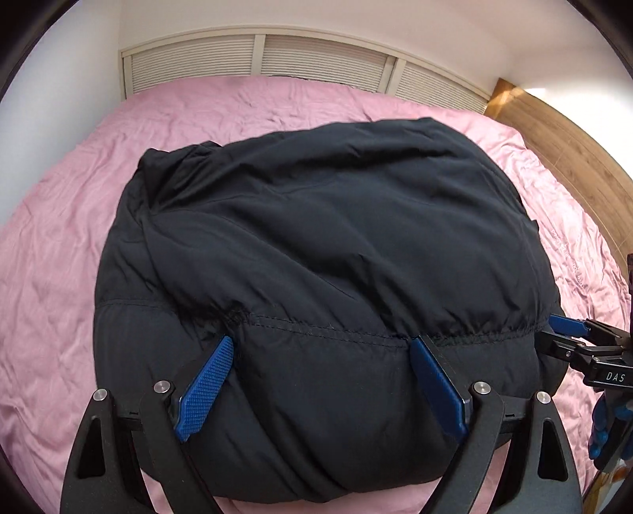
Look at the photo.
measured depth of point (248, 269):
4.7 in.
viewer distance to point (514, 182):
25.7 in.
Distance (point (248, 269), point (378, 128)):
5.5 in.
estimated 3D distance, point (514, 182) to point (442, 334):
36.4 in.
deeper object, point (378, 128) vs point (482, 335):
Point (378, 128).
